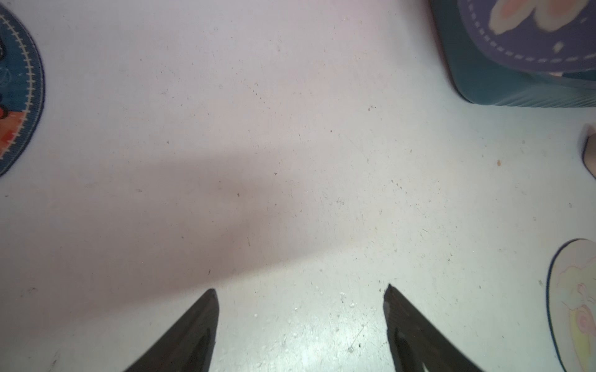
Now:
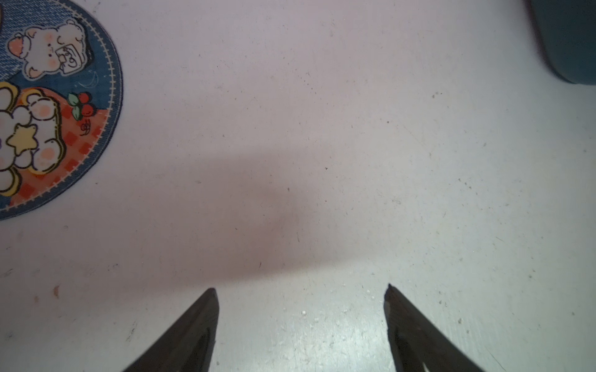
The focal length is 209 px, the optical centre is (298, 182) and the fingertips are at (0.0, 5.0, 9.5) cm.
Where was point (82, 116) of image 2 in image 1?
out of view
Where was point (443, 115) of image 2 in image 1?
[377, 126]
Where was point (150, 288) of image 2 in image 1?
[78, 311]
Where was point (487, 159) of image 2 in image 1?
[413, 163]
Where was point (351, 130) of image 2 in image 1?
[298, 138]
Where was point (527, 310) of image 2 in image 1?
[448, 288]
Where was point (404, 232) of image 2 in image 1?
[347, 229]
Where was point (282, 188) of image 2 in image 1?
[232, 194]
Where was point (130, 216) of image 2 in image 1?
[52, 232]
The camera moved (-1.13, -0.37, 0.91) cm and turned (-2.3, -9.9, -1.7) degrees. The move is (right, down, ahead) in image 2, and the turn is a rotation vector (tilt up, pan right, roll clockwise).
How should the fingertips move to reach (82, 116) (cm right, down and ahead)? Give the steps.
Same point in image 1: out of view, so can't triangulate
Estimated depth ≈ 16.4 cm
Right of the camera ≈ -17.0 cm
Down from the camera ≈ -4.9 cm
From the fingertips = (right, down, depth) - fingertips = (-17.0, -4.9, 16.4) - (0.0, 5.0, 9.5) = (-17.0, -9.9, 6.9) cm
Between the fingers? no
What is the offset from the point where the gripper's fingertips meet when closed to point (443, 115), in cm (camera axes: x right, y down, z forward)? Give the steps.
Same point in image 1: (377, 126)
Lens distortion: small
Corrected for the turn = (377, 126) rotated by (2.3, 9.9, 1.7) degrees = (425, 115)
Disparity in x = 425 - 443 = -18 px
Pixels from centre = 425 - 298 = 127 px
Depth = (focal length × move right - pixels from centre × move ahead) / disparity = (209 × (-1.13) - 127 × 0.91) / (-18) = (-236.17 - 115.57) / (-18) = -351.74 / (-18) = 19.5 cm
Right of the camera ≈ 13.5 cm
Down from the camera ≈ -5.9 cm
From the fingertips = (right, down, depth) - fingertips = (13.5, -5.9, 19.5) - (0.0, 5.0, 9.5) = (13.5, -10.9, 10.0) cm
Between the fingers? no
